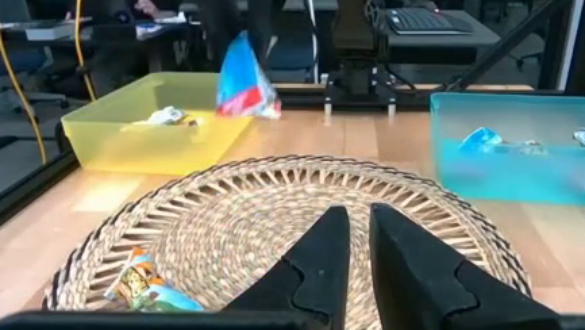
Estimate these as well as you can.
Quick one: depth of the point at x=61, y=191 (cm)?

51.8 centimetres

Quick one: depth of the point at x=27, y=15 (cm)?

251.5 centimetres

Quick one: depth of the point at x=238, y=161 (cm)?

58.2 centimetres

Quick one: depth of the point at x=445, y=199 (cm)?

44.2 centimetres

